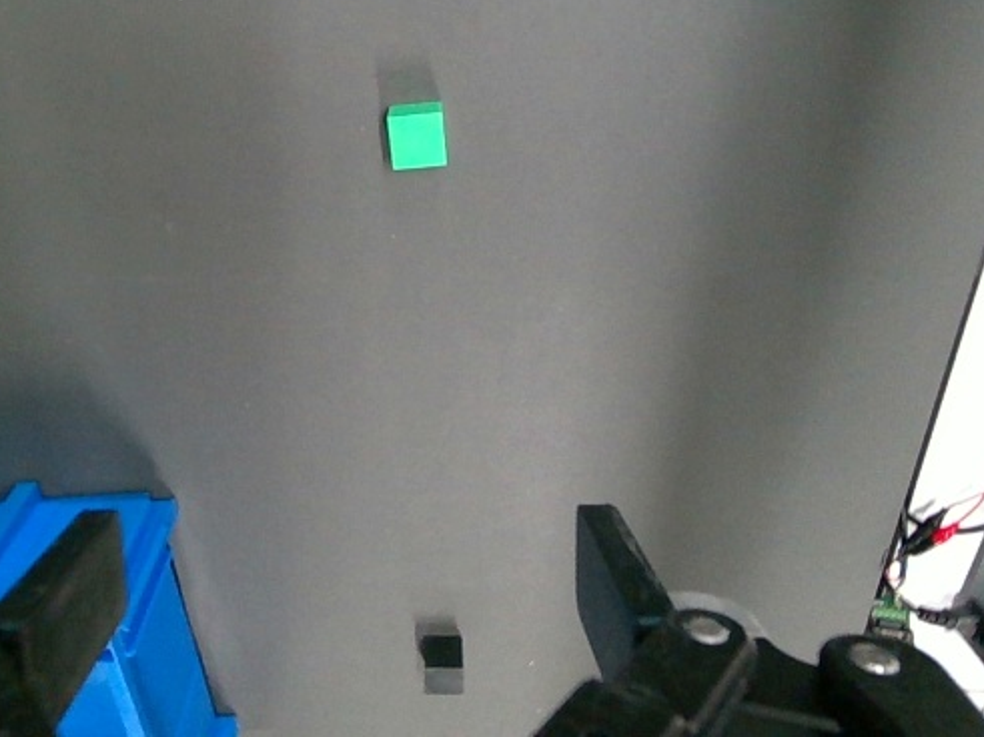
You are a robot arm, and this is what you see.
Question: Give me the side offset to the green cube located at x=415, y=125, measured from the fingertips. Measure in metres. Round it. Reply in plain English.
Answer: The TCP must translate sideways to align with the green cube located at x=415, y=125, by 0.02 m right.

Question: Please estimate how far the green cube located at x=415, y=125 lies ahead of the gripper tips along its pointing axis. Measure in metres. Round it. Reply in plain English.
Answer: The green cube located at x=415, y=125 lies ahead of the gripper tips, along the gripper axis, by 0.34 m.

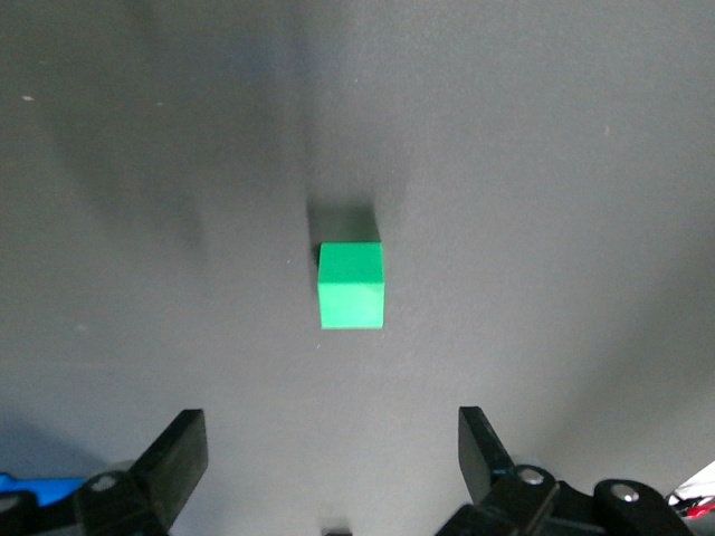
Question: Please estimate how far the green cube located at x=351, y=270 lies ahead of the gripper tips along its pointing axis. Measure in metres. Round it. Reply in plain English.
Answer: The green cube located at x=351, y=270 lies ahead of the gripper tips, along the gripper axis, by 0.07 m.

